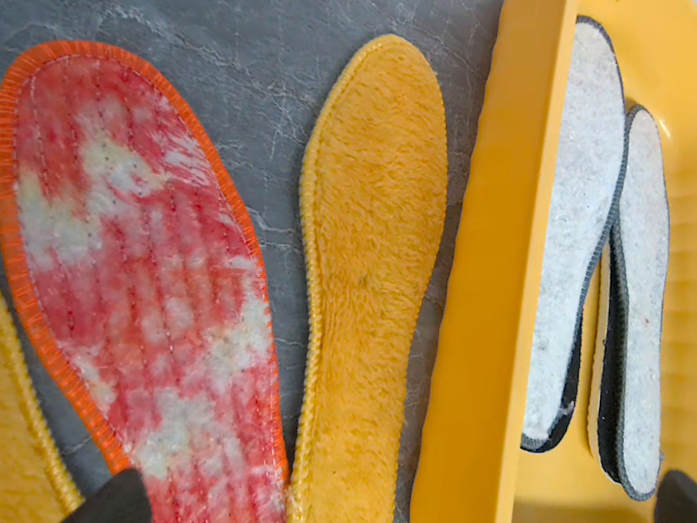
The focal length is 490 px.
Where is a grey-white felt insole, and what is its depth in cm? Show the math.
Position in the image: (593, 112)
Edge pixels: (553, 432), (606, 37)
Apparent size = √((606 - 553)² + (432 - 37)²) = 399 px
Actual size ≈ 23.8 cm
Depth = focal length · actual size / apparent size = 490 · 23.8 / 399 = 29.2 cm
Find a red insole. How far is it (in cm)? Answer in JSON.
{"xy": [132, 257], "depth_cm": 16.2}
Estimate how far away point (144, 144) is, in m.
0.17
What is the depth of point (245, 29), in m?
0.20
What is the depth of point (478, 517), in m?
0.17
